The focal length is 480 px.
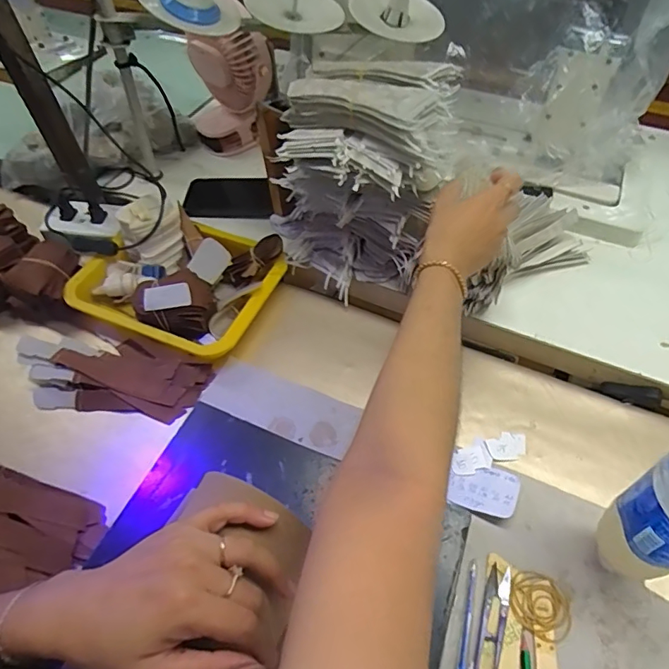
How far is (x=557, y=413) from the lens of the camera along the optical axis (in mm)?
558

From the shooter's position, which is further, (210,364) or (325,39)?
(325,39)

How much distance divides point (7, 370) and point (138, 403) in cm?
18.2

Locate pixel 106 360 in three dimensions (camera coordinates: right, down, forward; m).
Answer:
(-0.282, 0.033, 0.600)

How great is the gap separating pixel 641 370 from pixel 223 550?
499mm

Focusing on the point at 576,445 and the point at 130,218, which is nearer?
the point at 576,445

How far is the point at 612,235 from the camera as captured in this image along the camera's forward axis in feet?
2.21

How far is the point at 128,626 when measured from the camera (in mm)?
261

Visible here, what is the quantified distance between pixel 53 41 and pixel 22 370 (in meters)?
0.84

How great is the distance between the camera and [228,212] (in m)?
0.72

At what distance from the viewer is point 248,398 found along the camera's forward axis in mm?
572

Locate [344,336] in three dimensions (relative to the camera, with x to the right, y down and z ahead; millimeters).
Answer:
(13, 2, 636)

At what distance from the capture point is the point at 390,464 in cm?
29.1

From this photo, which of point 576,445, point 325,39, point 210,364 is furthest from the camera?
point 325,39

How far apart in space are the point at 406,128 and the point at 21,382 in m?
0.54

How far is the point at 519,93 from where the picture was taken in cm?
67.2

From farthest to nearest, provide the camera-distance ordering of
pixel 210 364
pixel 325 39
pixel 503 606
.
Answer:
pixel 325 39, pixel 210 364, pixel 503 606

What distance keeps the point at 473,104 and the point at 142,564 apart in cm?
89.7

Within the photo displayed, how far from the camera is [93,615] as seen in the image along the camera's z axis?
26.9cm

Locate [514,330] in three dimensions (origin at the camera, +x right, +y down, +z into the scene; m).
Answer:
(0.220, -0.005, 0.589)

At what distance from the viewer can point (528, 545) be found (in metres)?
0.47

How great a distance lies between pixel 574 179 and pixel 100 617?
76.7 cm
